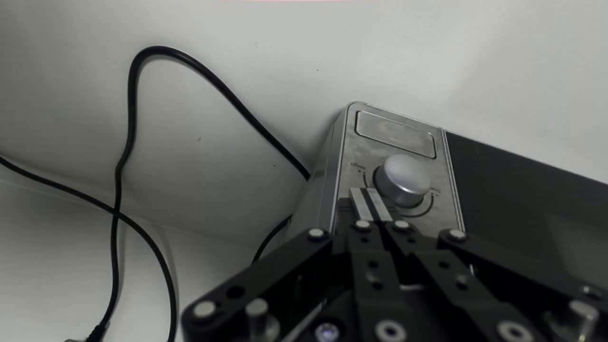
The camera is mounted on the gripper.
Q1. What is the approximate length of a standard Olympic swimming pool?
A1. 50 metres

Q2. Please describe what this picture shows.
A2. A black gripper is positioned in front of a boxy appliance that has a silver control panel with a round knob and a dark front, with black cables lying against a pale background.

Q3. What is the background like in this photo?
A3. The background consists of plain, whitish surfaces.

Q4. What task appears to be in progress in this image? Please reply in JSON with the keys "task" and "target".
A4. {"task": "reaching for or turning a control", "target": "round silver knob"}

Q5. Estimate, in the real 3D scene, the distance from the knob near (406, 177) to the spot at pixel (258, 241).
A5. 12.4 inches

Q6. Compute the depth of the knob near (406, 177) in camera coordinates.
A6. 7.4 inches

